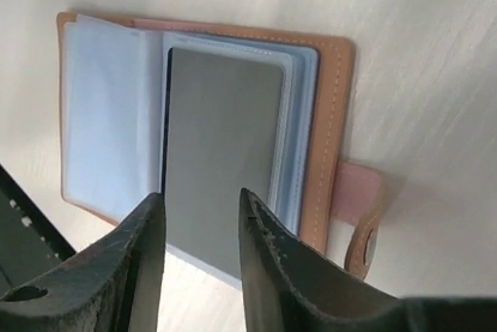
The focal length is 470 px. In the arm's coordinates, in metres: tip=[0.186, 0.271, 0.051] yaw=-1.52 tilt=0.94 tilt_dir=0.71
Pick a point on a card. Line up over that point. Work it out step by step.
Card: at (220, 148)
Going straight down, the gripper lands at: (260, 180)
Offset right in the picture ≈ -0.019 m
Offset up in the picture ≈ 0.010 m
Picture right, in the arm's axes = (cos(yaw), sin(yaw)) = (cos(-1.52), sin(-1.52)) = (0.051, -0.999)
Picture up, in the arm's axes = (-sin(yaw), cos(yaw)) = (0.999, 0.051)
Move = offset right × picture right + offset up × picture up = -0.019 × (0.051, -0.999) + 0.010 × (0.999, 0.051) = (0.009, 0.019) m
Target = tip + move = (0.186, 0.271) + (0.009, 0.019) = (0.195, 0.290) m
Distance to move = √(0.009² + 0.019²) = 0.021 m
Already lined up (within 0.02 m)? 0.021 ≥ 0.02, so no
